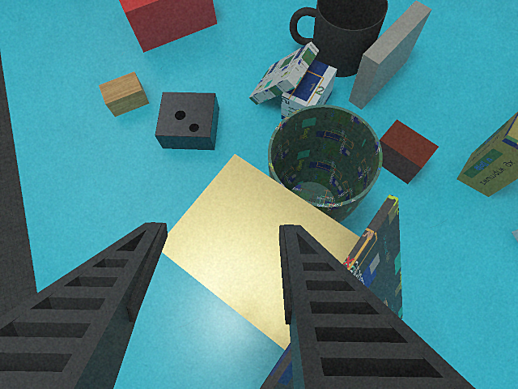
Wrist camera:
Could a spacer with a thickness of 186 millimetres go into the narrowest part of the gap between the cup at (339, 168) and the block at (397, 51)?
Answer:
no
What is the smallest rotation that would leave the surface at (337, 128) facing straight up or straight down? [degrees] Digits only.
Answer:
89
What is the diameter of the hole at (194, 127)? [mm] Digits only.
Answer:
12
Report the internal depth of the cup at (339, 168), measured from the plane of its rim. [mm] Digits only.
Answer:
138
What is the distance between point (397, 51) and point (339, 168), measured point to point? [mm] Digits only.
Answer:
160
